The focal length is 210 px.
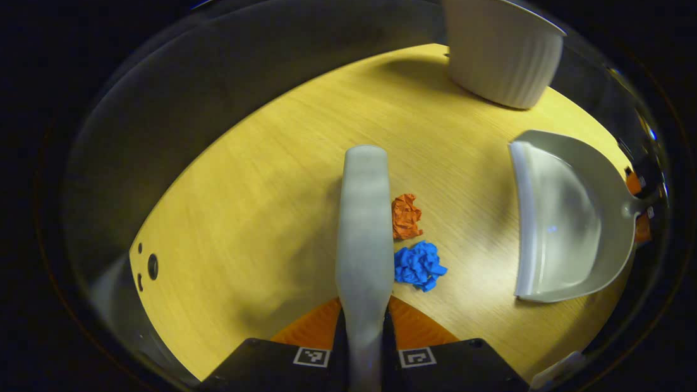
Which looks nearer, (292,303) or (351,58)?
(292,303)

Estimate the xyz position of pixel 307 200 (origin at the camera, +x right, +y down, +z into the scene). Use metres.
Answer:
(-0.045, 0.006, 0.218)

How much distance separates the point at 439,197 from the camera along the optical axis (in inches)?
7.36

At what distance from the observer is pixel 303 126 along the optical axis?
0.936 feet

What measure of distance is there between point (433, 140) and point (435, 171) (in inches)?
2.05

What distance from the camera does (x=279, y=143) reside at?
0.278m

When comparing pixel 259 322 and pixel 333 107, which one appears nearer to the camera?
pixel 259 322

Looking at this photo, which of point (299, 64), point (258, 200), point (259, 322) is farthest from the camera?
point (299, 64)

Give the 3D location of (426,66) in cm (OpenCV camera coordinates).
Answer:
(15.9, -32.2, 32.7)

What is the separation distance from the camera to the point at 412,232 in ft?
0.527

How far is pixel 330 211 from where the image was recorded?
0.205 m

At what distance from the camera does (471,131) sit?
213mm

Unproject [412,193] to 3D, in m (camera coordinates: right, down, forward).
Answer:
(0.065, -0.004, 0.195)

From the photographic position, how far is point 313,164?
242 millimetres

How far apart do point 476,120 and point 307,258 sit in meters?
0.290

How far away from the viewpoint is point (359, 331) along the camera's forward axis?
0.089 metres

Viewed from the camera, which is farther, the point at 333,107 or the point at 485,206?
the point at 333,107

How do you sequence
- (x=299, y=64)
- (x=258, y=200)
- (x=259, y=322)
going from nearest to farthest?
1. (x=259, y=322)
2. (x=258, y=200)
3. (x=299, y=64)

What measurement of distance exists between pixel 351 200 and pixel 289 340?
0.103 m

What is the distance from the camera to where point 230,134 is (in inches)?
12.97

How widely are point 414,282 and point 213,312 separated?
0.788 ft

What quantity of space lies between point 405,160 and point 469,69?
22.2cm

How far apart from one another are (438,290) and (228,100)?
0.451 meters
